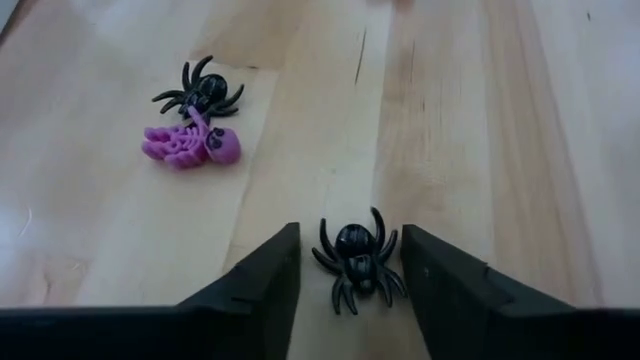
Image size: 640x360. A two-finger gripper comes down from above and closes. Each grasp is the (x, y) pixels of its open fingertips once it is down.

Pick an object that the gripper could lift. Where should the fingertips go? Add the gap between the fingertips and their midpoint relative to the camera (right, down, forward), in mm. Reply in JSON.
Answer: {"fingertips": [[128, 141], [264, 148]], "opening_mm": 53, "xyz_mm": [-48, -14, 123]}

